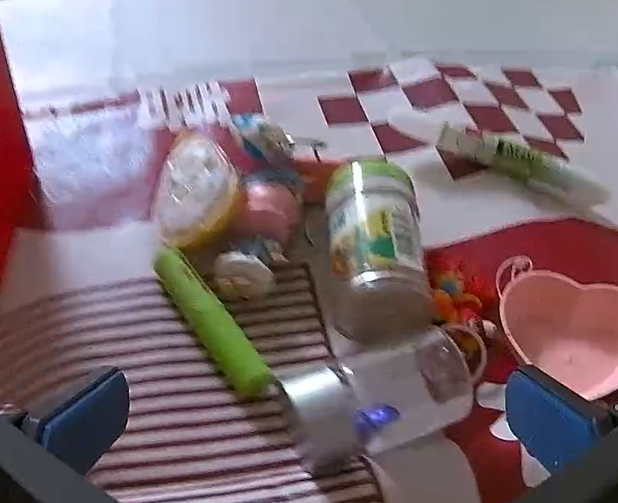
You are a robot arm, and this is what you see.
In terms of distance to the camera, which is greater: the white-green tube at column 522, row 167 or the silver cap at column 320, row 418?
The white-green tube.
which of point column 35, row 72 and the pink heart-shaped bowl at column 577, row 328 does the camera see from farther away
Point column 35, row 72.
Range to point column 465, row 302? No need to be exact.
27 cm.
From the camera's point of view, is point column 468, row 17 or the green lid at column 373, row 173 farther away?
Point column 468, row 17.
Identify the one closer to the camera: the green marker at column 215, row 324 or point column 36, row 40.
The green marker at column 215, row 324.
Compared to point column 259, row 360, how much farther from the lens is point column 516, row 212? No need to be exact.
8 cm.
